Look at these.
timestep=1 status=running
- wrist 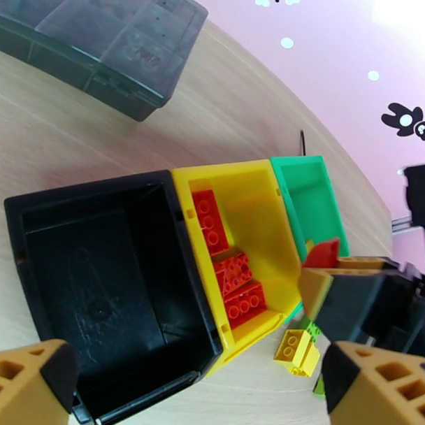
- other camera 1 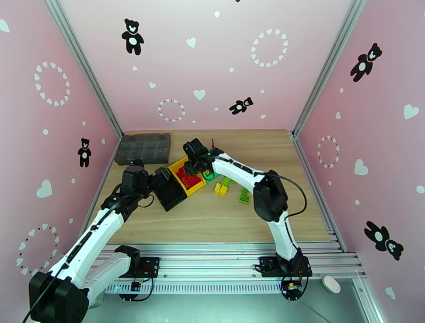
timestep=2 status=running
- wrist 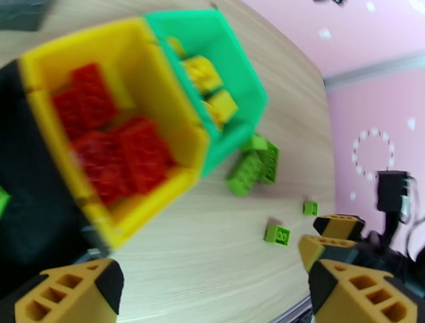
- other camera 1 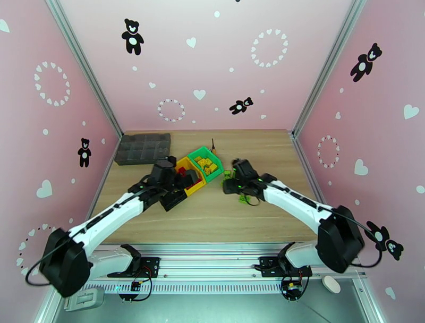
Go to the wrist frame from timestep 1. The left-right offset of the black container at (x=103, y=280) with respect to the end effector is 8 centimeters left.
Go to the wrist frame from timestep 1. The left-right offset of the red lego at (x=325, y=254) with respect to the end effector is 10 centimeters right.
